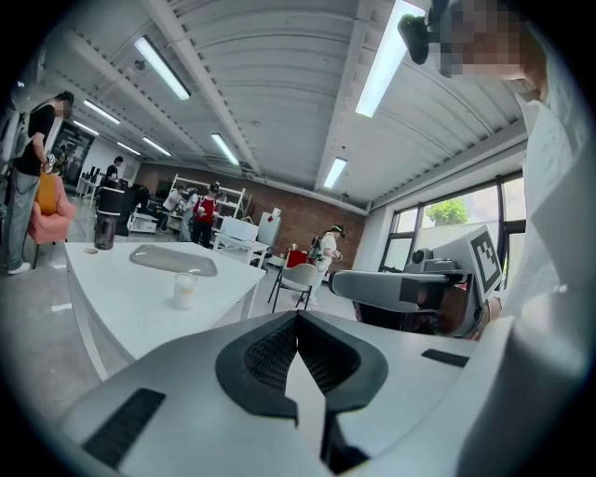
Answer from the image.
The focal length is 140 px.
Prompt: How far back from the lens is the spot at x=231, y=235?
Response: About 1.81 meters

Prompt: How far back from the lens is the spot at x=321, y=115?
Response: About 1.70 meters

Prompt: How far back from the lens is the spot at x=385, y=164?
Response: About 2.25 meters

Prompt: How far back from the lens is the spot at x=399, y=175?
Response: About 2.34 meters

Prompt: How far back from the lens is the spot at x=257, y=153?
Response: About 3.28 meters

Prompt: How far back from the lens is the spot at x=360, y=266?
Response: About 3.82 meters

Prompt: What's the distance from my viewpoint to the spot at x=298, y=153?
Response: About 2.87 meters

